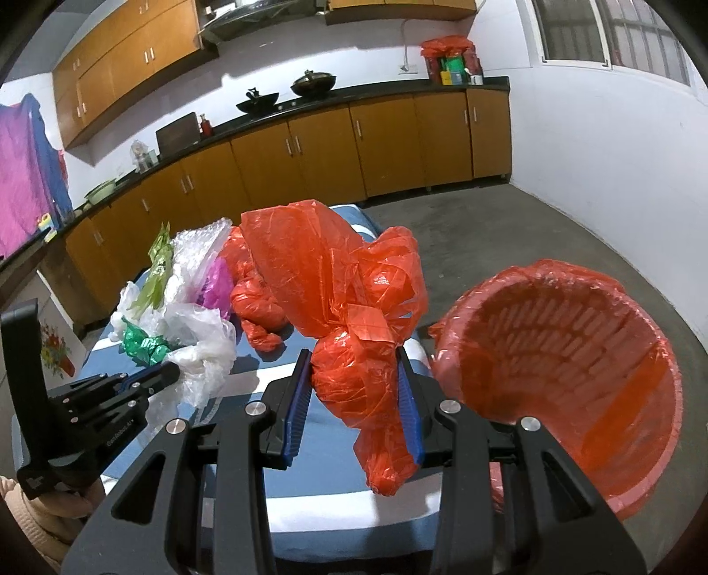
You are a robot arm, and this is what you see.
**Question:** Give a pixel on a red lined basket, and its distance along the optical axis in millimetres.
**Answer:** (571, 367), 285mm

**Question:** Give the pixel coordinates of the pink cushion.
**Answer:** not in frame

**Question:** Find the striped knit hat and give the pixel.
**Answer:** no striped knit hat visible

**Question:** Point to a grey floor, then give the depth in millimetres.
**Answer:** (509, 230), 1272mm

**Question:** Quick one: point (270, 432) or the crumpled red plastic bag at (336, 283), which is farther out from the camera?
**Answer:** the crumpled red plastic bag at (336, 283)

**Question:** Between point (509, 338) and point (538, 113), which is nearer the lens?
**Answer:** point (509, 338)

